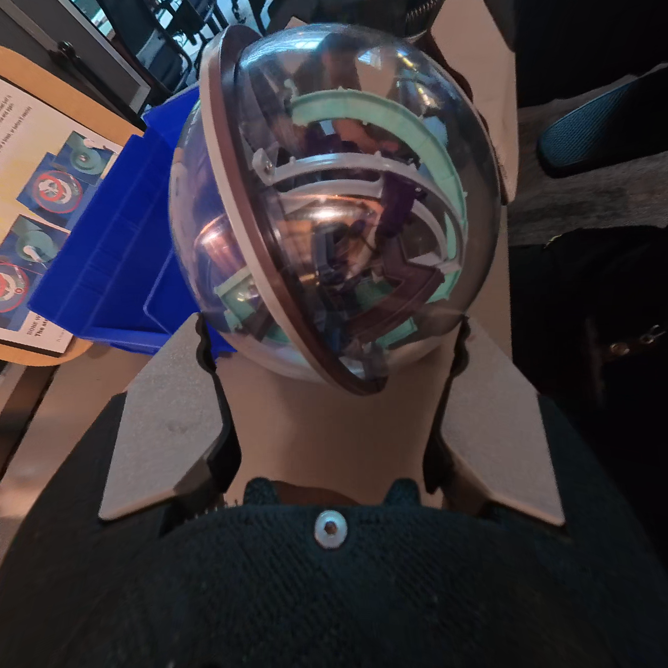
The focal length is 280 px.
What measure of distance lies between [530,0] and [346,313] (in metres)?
0.305

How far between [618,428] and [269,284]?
0.305 meters

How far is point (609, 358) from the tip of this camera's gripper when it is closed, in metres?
0.244

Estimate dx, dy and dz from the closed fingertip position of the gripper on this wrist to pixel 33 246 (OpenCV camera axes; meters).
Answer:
(-0.344, -0.085, 0.169)

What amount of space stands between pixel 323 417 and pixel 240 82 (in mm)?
191

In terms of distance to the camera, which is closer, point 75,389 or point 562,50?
point 562,50

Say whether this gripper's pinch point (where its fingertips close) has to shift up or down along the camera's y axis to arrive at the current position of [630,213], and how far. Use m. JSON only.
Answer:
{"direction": "up", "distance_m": 0.357}

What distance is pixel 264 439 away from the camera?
0.748ft

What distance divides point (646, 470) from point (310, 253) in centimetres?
30.1

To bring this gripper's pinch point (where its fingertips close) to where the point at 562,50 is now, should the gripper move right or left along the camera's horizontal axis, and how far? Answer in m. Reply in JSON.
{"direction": "right", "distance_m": 0.189}

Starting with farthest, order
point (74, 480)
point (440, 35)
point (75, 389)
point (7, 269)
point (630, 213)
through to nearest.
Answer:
point (630, 213) → point (75, 389) → point (7, 269) → point (440, 35) → point (74, 480)

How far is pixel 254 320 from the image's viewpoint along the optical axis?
0.093 meters

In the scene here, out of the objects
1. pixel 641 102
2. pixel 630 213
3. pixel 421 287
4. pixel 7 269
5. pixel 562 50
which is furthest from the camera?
pixel 630 213

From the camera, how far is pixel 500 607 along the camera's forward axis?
0.041m

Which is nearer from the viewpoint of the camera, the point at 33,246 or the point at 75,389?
the point at 33,246

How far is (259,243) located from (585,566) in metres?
0.093

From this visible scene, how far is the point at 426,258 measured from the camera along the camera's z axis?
3.62 inches

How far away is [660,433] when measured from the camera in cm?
19.5

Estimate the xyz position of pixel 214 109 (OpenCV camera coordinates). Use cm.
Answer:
(-3.2, -6.1, 7.6)

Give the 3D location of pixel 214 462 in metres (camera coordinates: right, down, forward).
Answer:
(-0.028, 0.030, 0.066)

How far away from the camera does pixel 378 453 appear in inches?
7.38

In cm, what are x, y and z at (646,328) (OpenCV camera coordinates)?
(22.3, -0.4, 20.0)

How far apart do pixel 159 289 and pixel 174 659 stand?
19.7 cm

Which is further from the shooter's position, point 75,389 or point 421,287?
point 75,389

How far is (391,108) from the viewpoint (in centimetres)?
8.8

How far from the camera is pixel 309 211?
3.24 inches

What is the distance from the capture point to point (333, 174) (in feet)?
0.274
